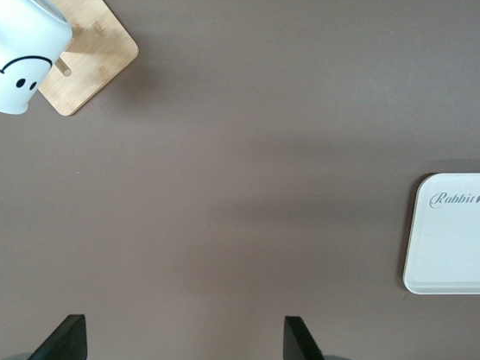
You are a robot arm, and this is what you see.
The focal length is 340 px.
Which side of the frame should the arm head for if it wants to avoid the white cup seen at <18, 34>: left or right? Right.
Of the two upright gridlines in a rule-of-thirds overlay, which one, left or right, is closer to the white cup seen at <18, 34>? Left.
